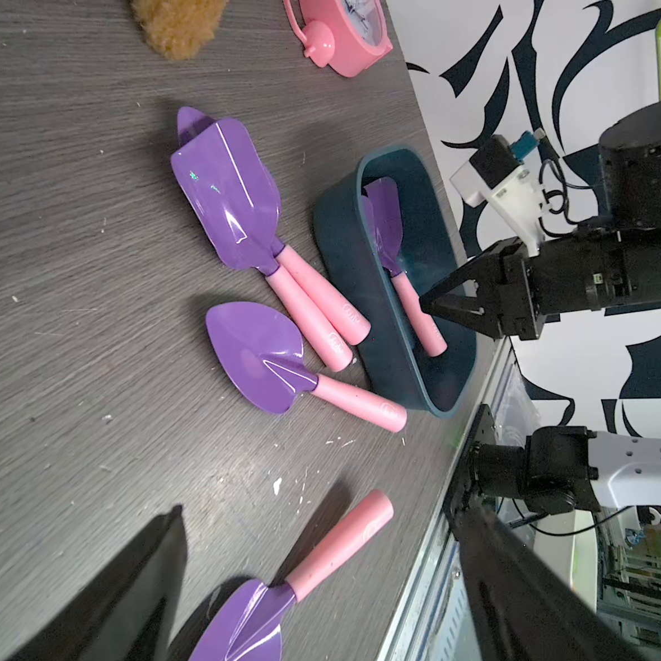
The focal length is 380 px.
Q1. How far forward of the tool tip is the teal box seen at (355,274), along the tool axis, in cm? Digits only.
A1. 25.8

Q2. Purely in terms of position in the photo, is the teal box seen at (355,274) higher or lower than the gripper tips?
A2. higher

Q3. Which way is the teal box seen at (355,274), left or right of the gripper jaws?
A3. right

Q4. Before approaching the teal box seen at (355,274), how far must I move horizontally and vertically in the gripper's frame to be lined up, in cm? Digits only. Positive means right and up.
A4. 3.6, -2.8

